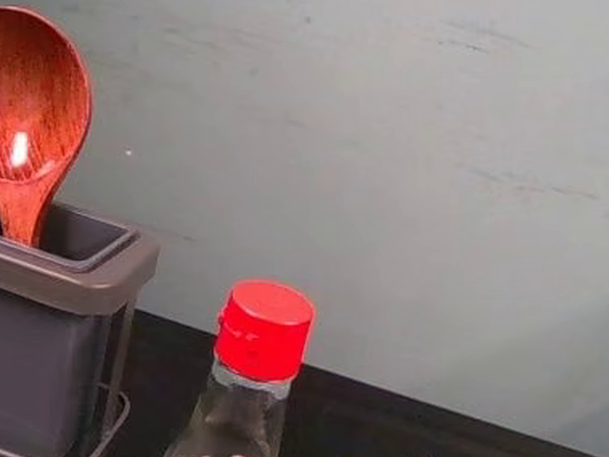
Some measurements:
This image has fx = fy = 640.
Side to side, the width of the red cap is about 29 mm.
Seen from the camera, the spoon bowl lies at a depth of 248 mm.
The red cap appears at a camera distance of 198 mm.
The distance separating the spoon bowl at (16, 82) and the red cap at (267, 319) is roughly 139 mm.
